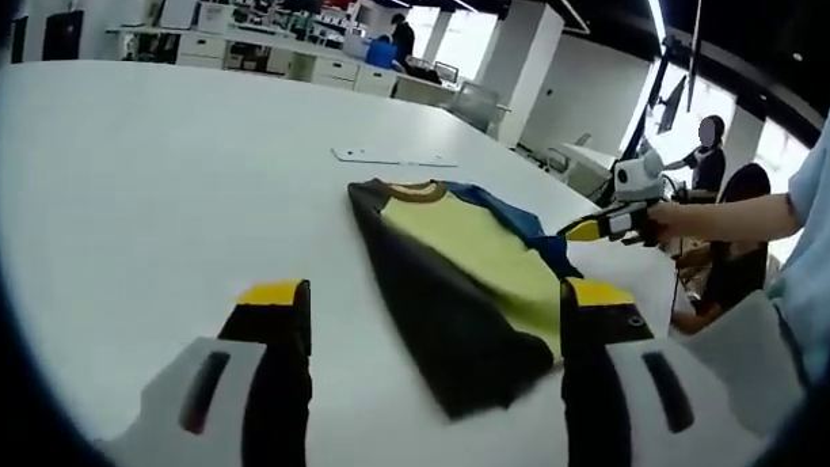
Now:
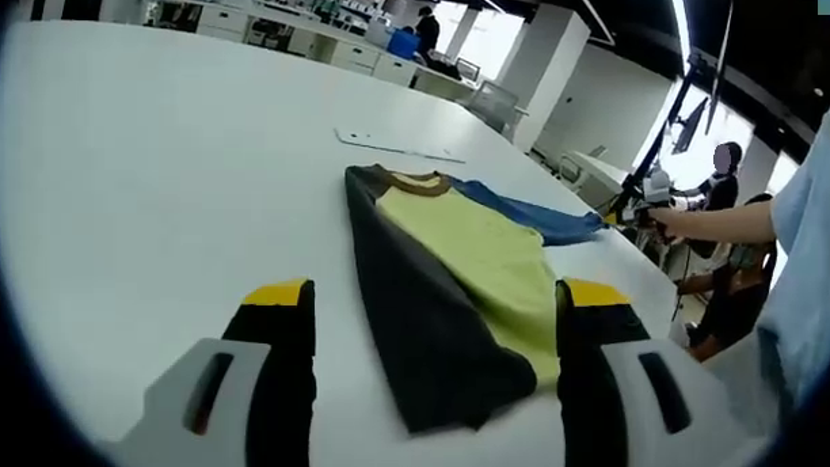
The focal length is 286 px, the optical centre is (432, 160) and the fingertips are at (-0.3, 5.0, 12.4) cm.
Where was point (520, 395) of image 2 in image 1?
[540, 373]
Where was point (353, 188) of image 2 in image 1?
[357, 202]
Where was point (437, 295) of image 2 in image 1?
[449, 290]
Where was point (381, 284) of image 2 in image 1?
[398, 285]
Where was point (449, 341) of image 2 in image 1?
[469, 329]
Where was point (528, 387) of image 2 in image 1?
[546, 366]
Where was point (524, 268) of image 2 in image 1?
[527, 260]
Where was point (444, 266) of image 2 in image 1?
[452, 264]
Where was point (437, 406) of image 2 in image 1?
[468, 389]
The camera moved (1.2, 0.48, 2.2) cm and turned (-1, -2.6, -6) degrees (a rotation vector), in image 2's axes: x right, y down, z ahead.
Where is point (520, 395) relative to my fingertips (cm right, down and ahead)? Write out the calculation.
Match in image 1: (540, 373)
Lens distortion: too large to triangulate
Estimated depth ~ 15.2 cm
Right of the camera ~ 6.6 cm
Down from the camera ~ 17.6 cm
Offset = (right, down, depth) - fingertips = (6.6, 17.6, 15.2) - (-0.3, 5.0, 12.4) = (6.9, 12.6, 2.8) cm
Would the fingertips close on that exact spot? no
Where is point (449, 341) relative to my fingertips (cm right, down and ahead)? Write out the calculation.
Match in image 1: (469, 329)
Lens distortion: large, but it has little effect on this depth
Without the rotation = (469, 329) rotated by (1, 2.6, 6) degrees = (464, 327)
Parallax in x = 464 - 449 = 15 px
Pixels from centre = 464 - 432 = 32 px
Depth = (focal length * move right - pixels from centre * move ahead) / parallax = (286 * 1.2 - 32 * 2.2) / 15 = (343.2 - 70.4) / 15 = 272.8 / 15 = 18.2 cm
Right of the camera ~ 1.3 cm
Down from the camera ~ 13.4 cm
Offset = (right, down, depth) - fingertips = (1.3, 13.4, 18.2) - (-0.3, 5.0, 12.4) = (1.6, 8.4, 5.8) cm
Would the fingertips close on that exact spot? no
